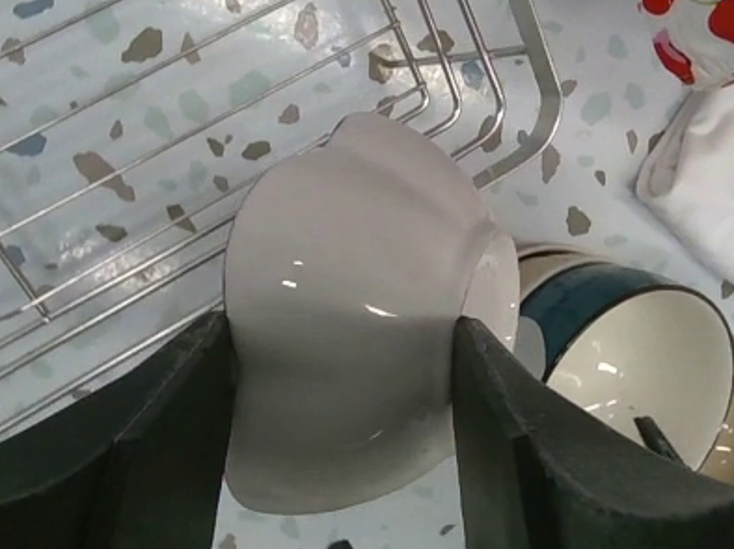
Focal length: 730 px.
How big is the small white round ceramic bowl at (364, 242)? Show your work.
Actual size: about 8.6 cm
Edge pixels: (370, 114), (374, 497)
Size in the image = sqrt((374 - 370)^2 + (497 - 114)^2) = 383 px
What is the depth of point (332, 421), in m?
0.141
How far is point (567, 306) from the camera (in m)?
0.278
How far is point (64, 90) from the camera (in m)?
0.310
